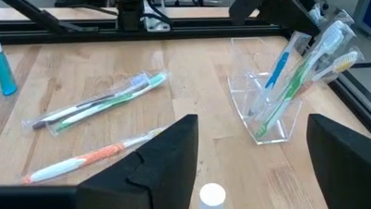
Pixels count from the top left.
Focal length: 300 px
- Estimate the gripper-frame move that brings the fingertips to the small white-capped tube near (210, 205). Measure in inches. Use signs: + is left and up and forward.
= (0.8, -5.3, 3.9)
